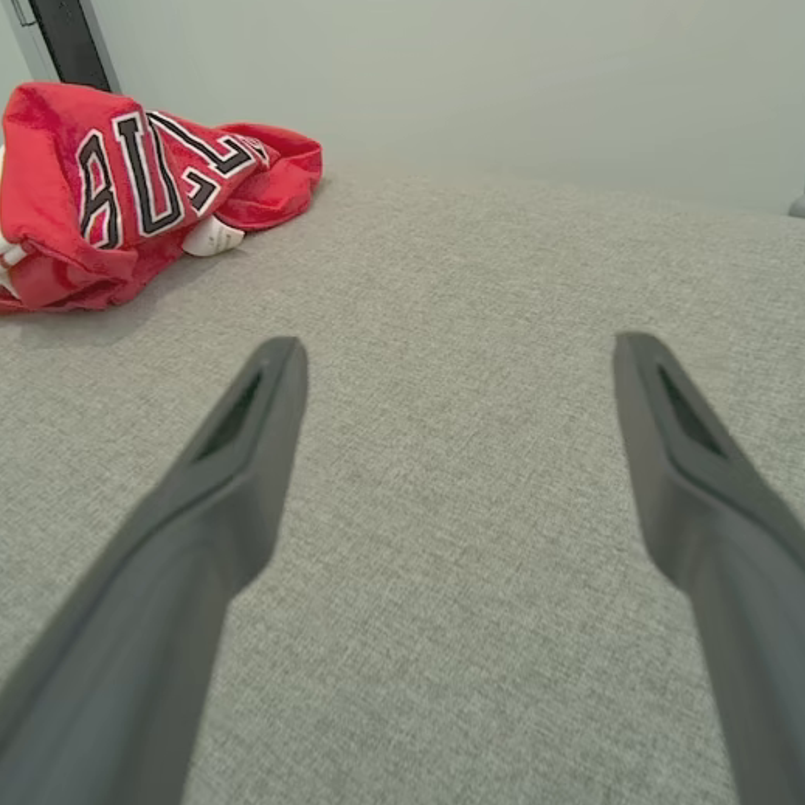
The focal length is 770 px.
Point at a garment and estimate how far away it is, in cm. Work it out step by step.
Pixel: (121, 193)
Endpoints: (103, 307), (145, 108)
Size in pixels = sqrt((145 - 103)^2 + (307 - 108)^2) = 203 px
Actual size ≈ 10.0 cm
Distance from the camera = focal length * actual size / size in pixels = 770 * 10.0 / 203 = 37.9 cm
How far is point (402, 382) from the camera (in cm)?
30.2
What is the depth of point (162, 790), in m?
0.061
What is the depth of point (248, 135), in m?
0.479
